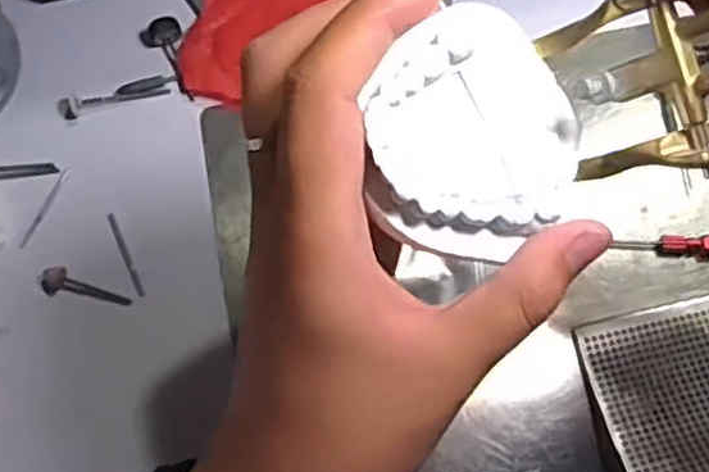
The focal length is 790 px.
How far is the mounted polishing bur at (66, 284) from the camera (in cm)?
35.4
